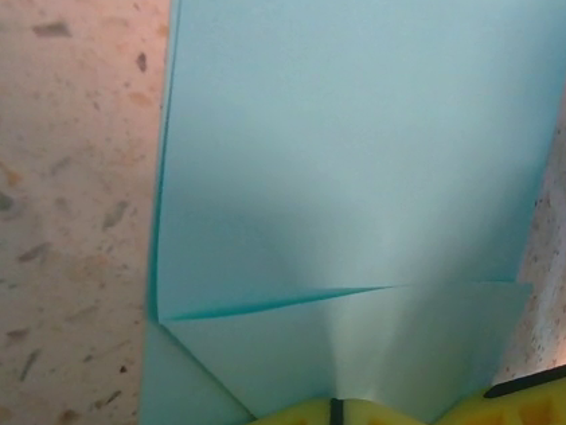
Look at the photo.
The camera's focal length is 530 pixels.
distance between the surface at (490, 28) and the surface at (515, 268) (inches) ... 2.4
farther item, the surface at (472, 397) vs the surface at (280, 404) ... surface at (472, 397)
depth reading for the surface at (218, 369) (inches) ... 3.0
